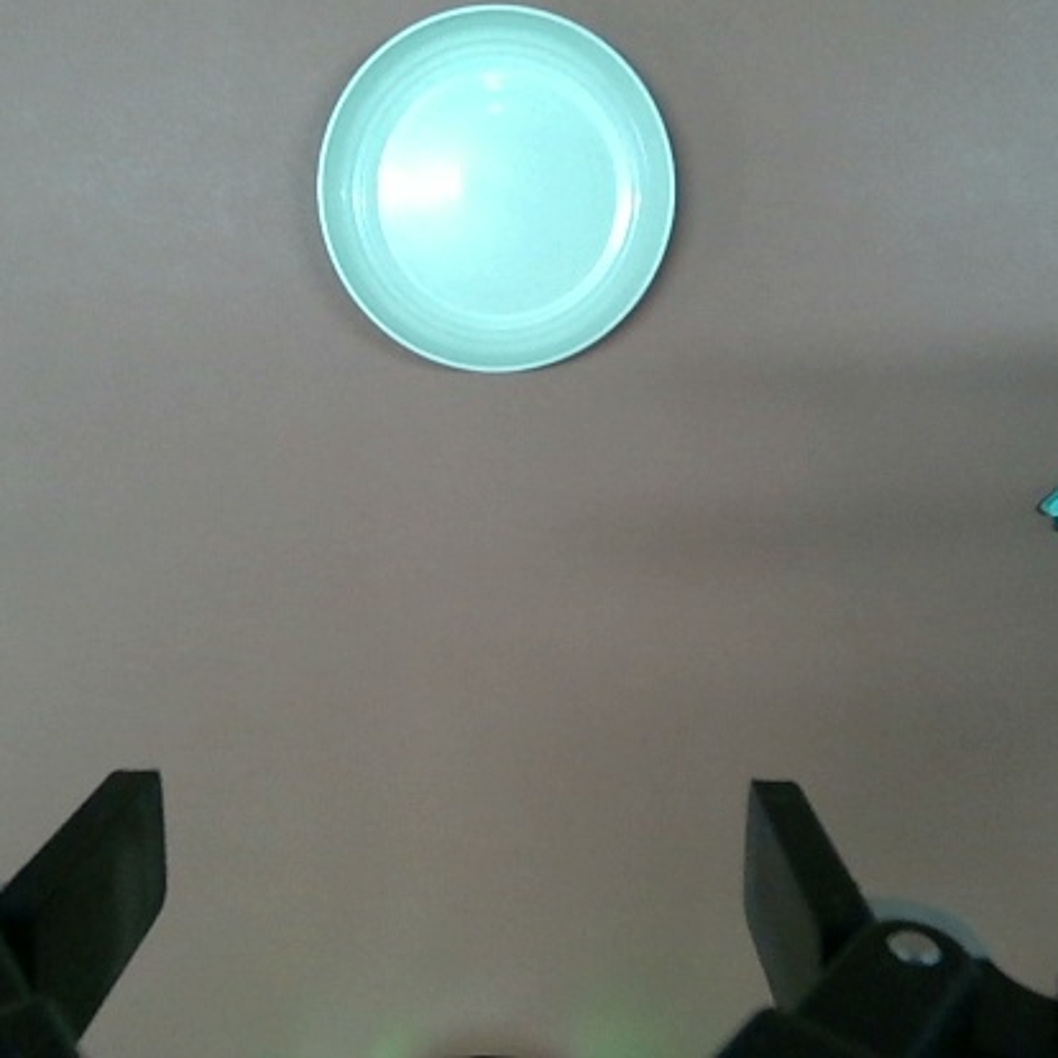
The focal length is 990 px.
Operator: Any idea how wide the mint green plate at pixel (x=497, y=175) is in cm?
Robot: 19.9
